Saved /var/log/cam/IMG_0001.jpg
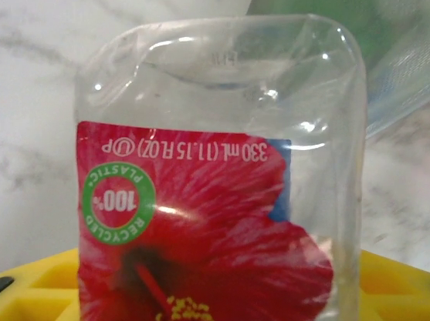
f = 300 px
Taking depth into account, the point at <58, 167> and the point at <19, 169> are 1.1 inches apart.
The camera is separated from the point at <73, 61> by 11.9 inches.
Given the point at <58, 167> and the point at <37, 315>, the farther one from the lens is the point at <58, 167>.
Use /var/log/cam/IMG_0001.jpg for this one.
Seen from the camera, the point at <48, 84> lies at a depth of 11.2 inches.
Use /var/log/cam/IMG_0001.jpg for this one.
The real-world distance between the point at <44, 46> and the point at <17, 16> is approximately 1.8 inches.
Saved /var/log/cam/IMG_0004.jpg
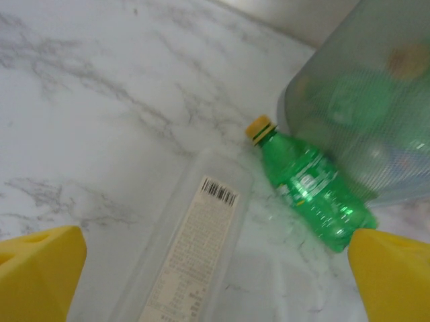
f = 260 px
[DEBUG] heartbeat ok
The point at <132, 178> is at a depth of 9.3 inches.
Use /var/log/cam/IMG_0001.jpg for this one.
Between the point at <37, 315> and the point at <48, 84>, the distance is 10.7 inches.
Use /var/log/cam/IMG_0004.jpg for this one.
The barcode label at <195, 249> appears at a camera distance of 6.8 inches.
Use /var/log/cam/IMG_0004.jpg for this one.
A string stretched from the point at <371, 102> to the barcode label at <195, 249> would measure 7.6 inches.
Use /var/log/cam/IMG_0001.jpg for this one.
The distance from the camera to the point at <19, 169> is 9.6 inches.
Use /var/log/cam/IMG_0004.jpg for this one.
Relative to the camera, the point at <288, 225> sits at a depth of 11.2 inches.
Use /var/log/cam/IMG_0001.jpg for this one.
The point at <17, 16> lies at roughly 12.1 inches from the camera.
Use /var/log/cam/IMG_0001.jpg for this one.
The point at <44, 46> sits 11.8 inches from the camera.
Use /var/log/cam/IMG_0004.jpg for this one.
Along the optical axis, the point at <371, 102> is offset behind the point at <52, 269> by 5.9 inches.
